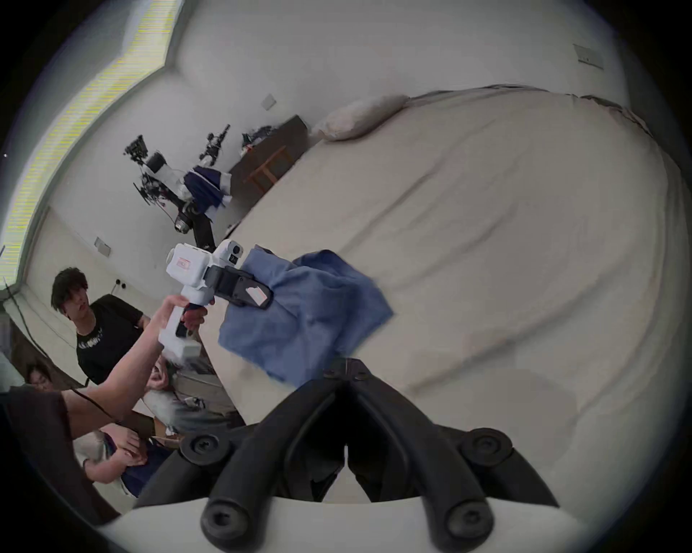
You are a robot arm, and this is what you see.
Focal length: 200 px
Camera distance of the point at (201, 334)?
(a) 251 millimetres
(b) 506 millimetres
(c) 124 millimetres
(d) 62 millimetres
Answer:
(b) 506 millimetres
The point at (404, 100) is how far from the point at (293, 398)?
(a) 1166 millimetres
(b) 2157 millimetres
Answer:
(a) 1166 millimetres
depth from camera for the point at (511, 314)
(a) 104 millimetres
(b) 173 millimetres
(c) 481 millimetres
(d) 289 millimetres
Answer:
(b) 173 millimetres
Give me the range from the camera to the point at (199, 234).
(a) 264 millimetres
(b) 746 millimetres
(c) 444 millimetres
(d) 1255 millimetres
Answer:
(d) 1255 millimetres
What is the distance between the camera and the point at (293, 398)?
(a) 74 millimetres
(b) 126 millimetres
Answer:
(a) 74 millimetres
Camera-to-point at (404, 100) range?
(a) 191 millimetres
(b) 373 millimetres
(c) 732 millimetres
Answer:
(c) 732 millimetres
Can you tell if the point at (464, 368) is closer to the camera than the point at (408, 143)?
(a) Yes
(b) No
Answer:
(a) Yes
